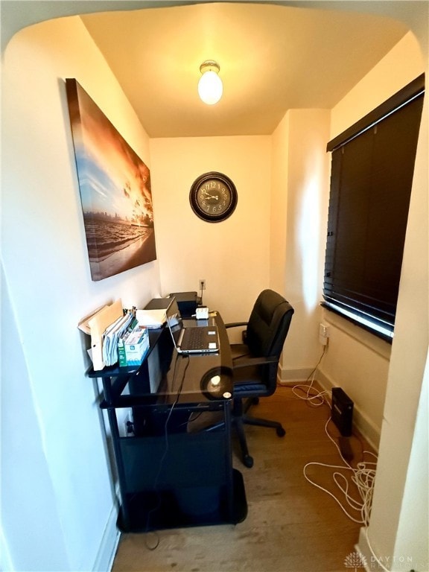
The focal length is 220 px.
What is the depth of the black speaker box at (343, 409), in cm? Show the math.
Edge pixels: (342, 390), (341, 435)
Real size: about 33.8 cm
Apparent size = sqrt((342 - 341)^2 + (435 - 390)^2) = 45 px
Depth = focal length * real size / apparent size = 220 * 33.8 / 45 = 165.2 cm
